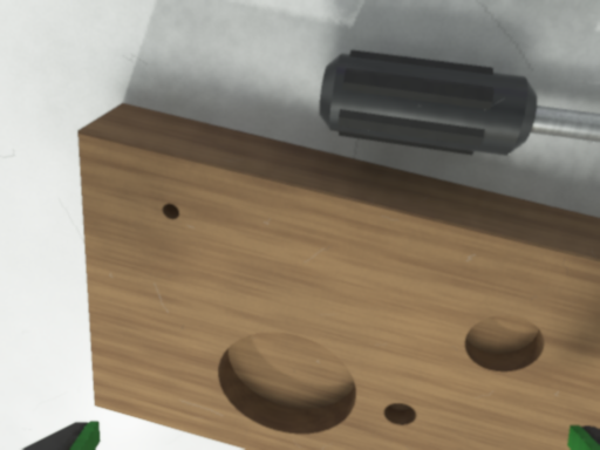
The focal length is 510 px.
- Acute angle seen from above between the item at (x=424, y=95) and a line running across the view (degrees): 5
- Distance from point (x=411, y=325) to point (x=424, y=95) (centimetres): 6
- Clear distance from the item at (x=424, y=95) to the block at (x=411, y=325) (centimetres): 1
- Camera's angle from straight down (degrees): 32
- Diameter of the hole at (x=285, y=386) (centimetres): 4
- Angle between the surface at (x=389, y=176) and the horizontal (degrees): 90
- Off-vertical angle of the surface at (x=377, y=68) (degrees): 21
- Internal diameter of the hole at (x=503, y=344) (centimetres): 2
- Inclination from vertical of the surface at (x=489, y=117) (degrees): 80
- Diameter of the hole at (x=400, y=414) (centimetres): 1
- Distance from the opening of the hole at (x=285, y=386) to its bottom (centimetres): 1
